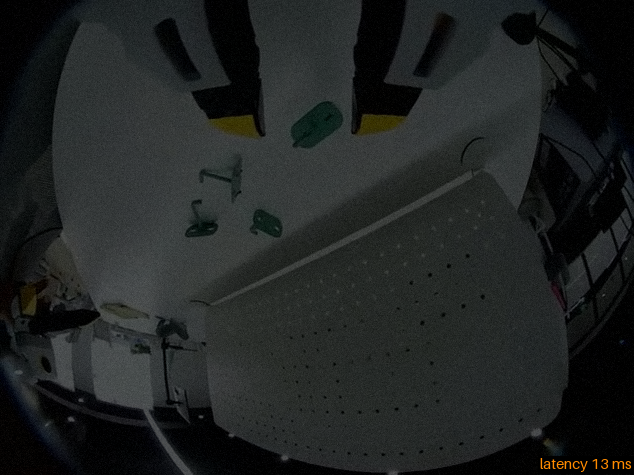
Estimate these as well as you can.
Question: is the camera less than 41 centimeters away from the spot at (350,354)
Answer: yes

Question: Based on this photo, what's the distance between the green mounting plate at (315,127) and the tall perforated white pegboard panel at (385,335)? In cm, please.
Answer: 23.8 centimeters

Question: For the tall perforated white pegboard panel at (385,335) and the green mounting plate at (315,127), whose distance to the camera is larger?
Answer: the tall perforated white pegboard panel

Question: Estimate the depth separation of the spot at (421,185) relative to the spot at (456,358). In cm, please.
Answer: 7.9 centimeters

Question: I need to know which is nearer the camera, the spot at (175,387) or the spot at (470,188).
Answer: the spot at (470,188)

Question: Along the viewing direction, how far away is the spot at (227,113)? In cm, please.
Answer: 7.9 centimeters

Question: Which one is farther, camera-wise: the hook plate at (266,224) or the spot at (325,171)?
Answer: the hook plate at (266,224)

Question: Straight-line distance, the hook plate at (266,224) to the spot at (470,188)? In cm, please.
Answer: 26.2 centimeters

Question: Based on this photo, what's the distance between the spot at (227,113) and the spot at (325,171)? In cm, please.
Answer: 13.3 centimeters

